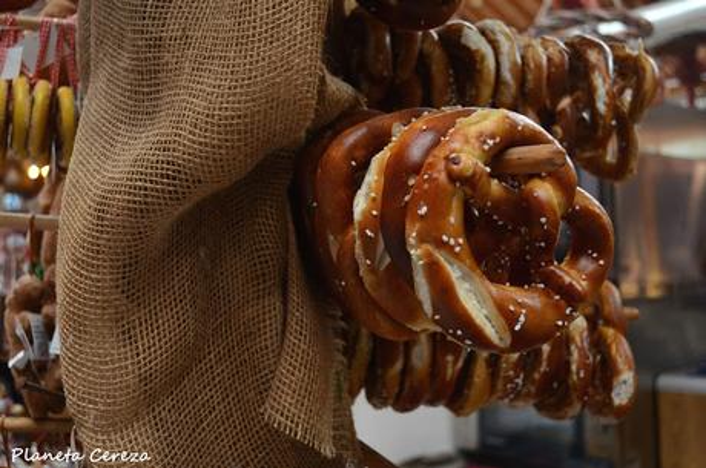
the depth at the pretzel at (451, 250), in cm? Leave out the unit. 75.3
